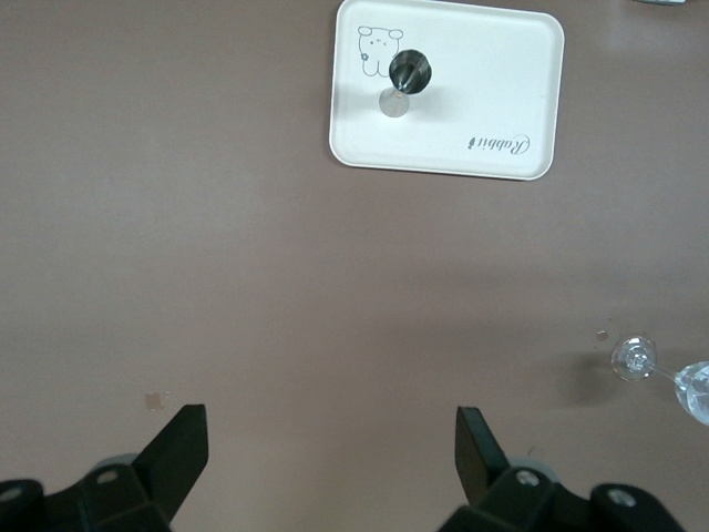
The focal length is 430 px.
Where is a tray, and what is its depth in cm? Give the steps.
Position in the image: (481, 121)
Edges: (334, 78), (558, 97)
Span in pixels = sqrt((558 - 334)^2 + (97 - 78)^2) = 225 px
True span: about 30.8 cm
Depth = focal length * true span / span in pixels = 430 * 30.8 / 225 = 58.9 cm
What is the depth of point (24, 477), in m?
0.587
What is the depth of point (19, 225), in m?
0.555
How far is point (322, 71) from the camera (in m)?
0.565
